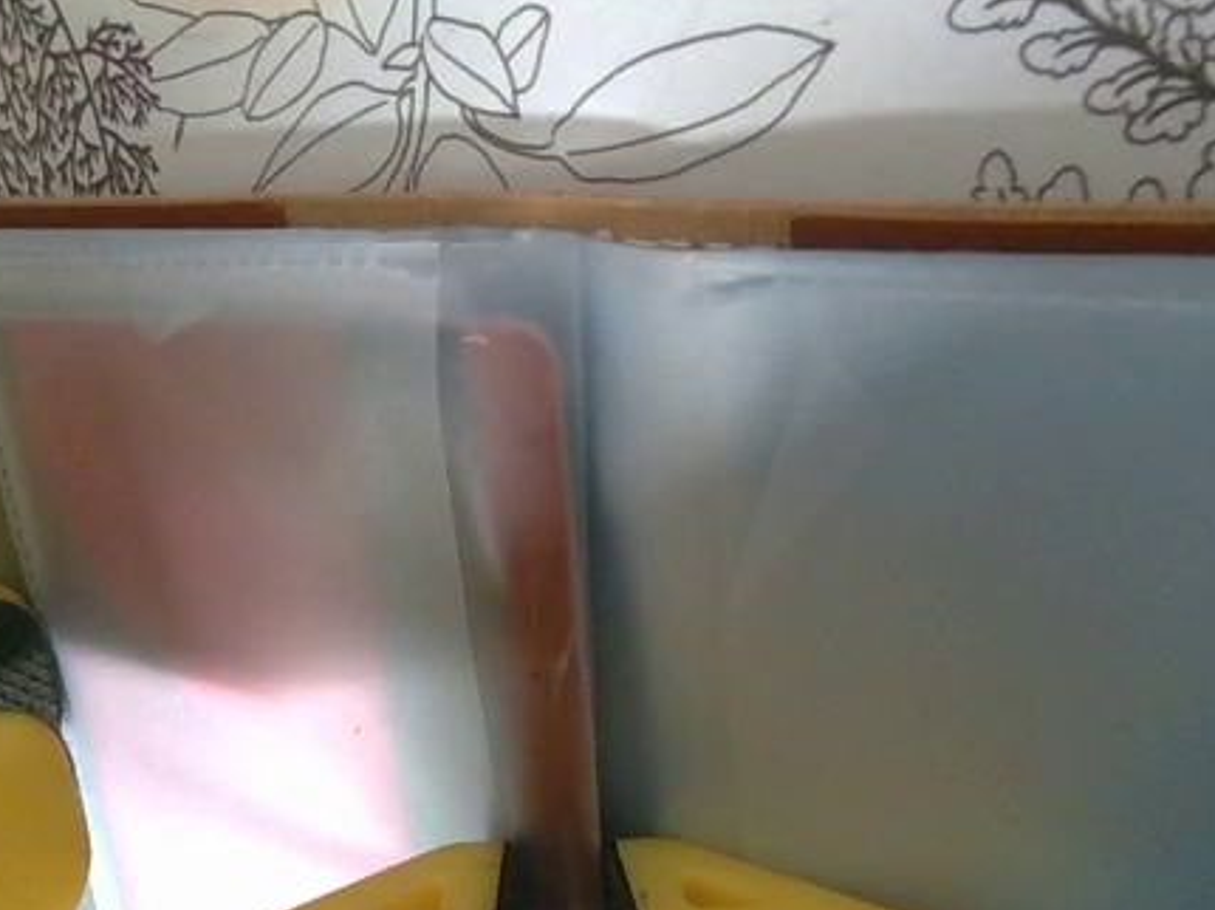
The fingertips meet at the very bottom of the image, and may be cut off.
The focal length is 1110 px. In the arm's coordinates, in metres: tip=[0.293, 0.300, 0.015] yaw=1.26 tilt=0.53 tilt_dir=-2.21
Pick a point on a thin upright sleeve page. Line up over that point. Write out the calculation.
Thin upright sleeve page: pixel (524, 609)
Where the gripper would land: (567, 888)
Error right in the image ≈ -0.002 m
Error up in the image ≈ 0.026 m
Image right, in the arm's axes = (cos(yaw), sin(yaw)) = (cos(1.26), sin(1.26)) = (0.306, 0.952)
Image up, in the arm's axes = (-sin(yaw), cos(yaw)) = (-0.952, 0.306)
Move = error right * image right + error up * image up = -0.002 * (0.306, 0.952) + 0.026 * (-0.952, 0.306) = (-0.025, 0.006) m
Target = tip + move = (0.293, 0.300) + (-0.025, 0.006) = (0.268, 0.306) m
Length of the move = sqrt((-0.025)^2 + 0.006^2) = 0.026 m
Lined up already (within 0.02 m)? 0.026 >= 0.02, so no
